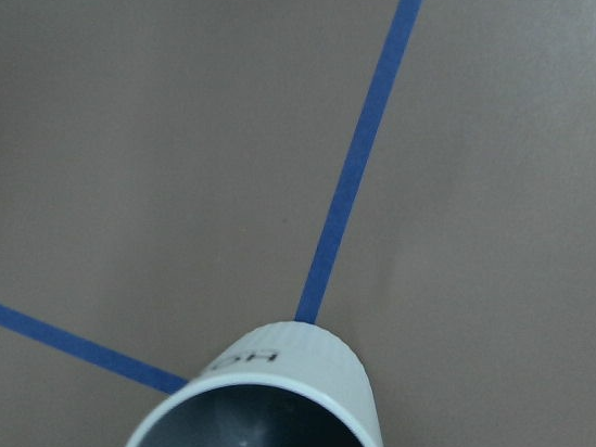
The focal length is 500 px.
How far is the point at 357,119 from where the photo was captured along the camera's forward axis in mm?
235

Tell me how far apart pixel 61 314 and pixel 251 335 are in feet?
0.326

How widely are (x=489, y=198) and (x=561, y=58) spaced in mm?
71

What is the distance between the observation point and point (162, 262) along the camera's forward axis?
245mm

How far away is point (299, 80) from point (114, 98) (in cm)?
9.2

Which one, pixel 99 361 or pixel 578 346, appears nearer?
pixel 578 346

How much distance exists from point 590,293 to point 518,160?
0.068 m

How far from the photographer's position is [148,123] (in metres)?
0.246

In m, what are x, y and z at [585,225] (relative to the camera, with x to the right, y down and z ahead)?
(0.129, 0.001, 0.223)

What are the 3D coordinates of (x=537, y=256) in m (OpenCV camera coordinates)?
(0.109, 0.015, 0.225)

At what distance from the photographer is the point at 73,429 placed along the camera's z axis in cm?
25.0

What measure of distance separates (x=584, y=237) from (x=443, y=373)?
0.089m

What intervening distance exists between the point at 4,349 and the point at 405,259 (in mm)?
203

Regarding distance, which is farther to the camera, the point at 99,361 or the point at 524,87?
the point at 99,361

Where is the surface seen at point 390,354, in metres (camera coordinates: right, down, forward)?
(0.043, 0.061, 0.233)

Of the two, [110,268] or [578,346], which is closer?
[578,346]

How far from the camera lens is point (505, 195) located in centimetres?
22.7

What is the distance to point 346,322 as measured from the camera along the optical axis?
0.771 ft

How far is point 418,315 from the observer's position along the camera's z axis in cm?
23.1

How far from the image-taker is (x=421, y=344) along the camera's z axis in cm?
23.1

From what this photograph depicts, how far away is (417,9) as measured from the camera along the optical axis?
232mm
